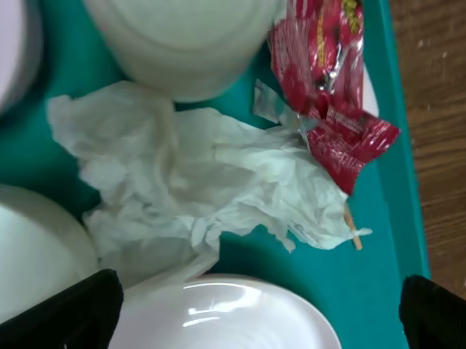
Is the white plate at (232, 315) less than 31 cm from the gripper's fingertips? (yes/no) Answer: Yes
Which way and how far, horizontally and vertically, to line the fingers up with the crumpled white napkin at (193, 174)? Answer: 2.8 cm to the left, 1.5 cm up
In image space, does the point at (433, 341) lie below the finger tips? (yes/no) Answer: Yes
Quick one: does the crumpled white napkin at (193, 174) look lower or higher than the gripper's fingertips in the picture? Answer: Higher
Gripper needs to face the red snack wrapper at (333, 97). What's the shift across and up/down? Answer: 3.7 cm to the right, 3.7 cm up
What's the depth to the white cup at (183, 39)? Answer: Around 9.1 cm
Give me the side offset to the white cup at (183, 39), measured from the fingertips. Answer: 2.2 cm to the left
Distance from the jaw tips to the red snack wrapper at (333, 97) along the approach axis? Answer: Around 9.2 cm
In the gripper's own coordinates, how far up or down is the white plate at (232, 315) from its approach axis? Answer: 10.3 cm down
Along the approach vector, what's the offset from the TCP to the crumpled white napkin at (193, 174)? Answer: Around 4.7 cm
